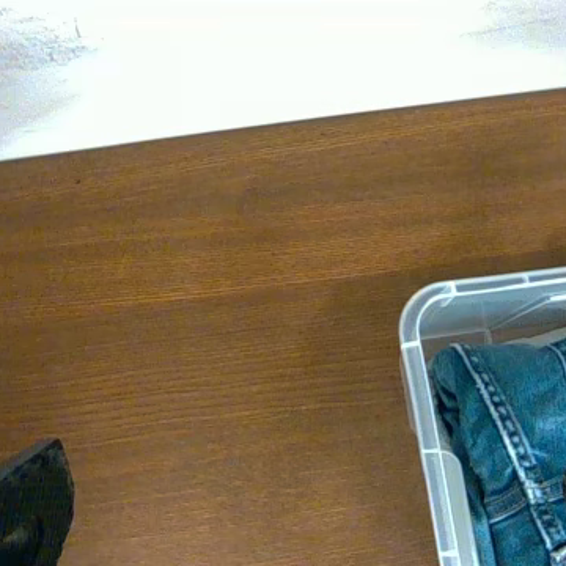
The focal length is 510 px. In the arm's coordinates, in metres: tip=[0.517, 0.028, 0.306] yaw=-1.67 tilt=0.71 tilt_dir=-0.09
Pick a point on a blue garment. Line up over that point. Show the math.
Blue garment: pixel (525, 395)
Where the gripper would land: (318, 426)
Gap right in the image ~ 0.123 m
Gap up in the image ~ 0.022 m
Image right, in the arm's axes = (cos(yaw), sin(yaw)) = (cos(-1.67), sin(-1.67)) = (-0.099, -0.995)
Image up, in the arm's axes = (-sin(yaw), cos(yaw)) = (0.995, -0.099)
Move = gap right * image right + gap up * image up = 0.123 * (-0.099, -0.995) + 0.022 * (0.995, -0.099) = (0.010, -0.125) m
Goal = tip + move = (0.517, 0.028) + (0.010, -0.125) = (0.527, -0.097) m
Distance to move = sqrt(0.010**2 + (-0.125)**2) = 0.125 m
Lined up to begin with (within 0.02 m)? 0.125 >= 0.02, so no
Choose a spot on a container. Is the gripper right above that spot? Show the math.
Container: pixel (494, 308)
Where the gripper would land: (318, 426)
Gap right in the image ~ 0.113 m
Gap up in the image ~ 0.078 m
Image right, in the arm's axes = (cos(yaw), sin(yaw)) = (cos(-1.67), sin(-1.67)) = (-0.099, -0.995)
Image up, in the arm's axes = (-sin(yaw), cos(yaw)) = (0.995, -0.099)
Move = gap right * image right + gap up * image up = 0.113 * (-0.099, -0.995) + 0.078 * (0.995, -0.099) = (0.066, -0.120) m
Goal = tip + move = (0.517, 0.028) + (0.066, -0.120) = (0.583, -0.092) m
Distance to move = sqrt(0.066**2 + (-0.120)**2) = 0.137 m
Lined up (within 0.02 m)? 0.137 >= 0.02, so no
